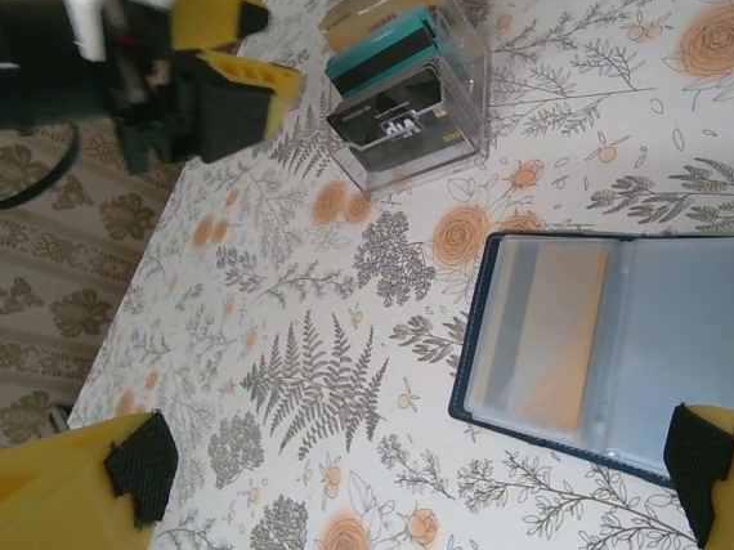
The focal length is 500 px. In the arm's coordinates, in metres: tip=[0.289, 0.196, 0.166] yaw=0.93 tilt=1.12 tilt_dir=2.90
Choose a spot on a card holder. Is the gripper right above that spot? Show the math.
Card holder: at (696, 332)
Spot straight below the gripper: (663, 484)
Gap right in the image: about 0.029 m
Gap up in the image: about 0.052 m
Image right, in the arm's axes = (cos(yaw), sin(yaw)) = (cos(0.93), sin(0.93)) = (0.598, 0.802)
Image up, in the arm's axes = (-sin(yaw), cos(yaw)) = (-0.802, 0.598)
Move = gap right * image right + gap up * image up = 0.029 * (0.598, 0.802) + 0.052 * (-0.802, 0.598) = (-0.024, 0.054) m
New position = tip + move = (0.289, 0.196) + (-0.024, 0.054) = (0.265, 0.250) m
Distance to move = sqrt((-0.024)^2 + 0.054^2) = 0.059 m
Lined up (within 0.02 m)? 0.059 >= 0.02, so no
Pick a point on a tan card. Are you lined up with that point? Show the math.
Tan card: at (567, 332)
Spot straight below the gripper: (663, 484)
Gap right in the image: about -0.024 m
Gap up in the image: about 0.066 m
Image right, in the arm's axes = (cos(yaw), sin(yaw)) = (cos(0.93), sin(0.93)) = (0.598, 0.802)
Image up, in the arm's axes = (-sin(yaw), cos(yaw)) = (-0.802, 0.598)
Move = gap right * image right + gap up * image up = -0.024 * (0.598, 0.802) + 0.066 * (-0.802, 0.598) = (-0.067, 0.020) m
New position = tip + move = (0.289, 0.196) + (-0.067, 0.020) = (0.222, 0.216) m
Distance to move = sqrt((-0.067)^2 + 0.020^2) = 0.070 m
Lined up (within 0.02 m)? 0.070 >= 0.02, so no
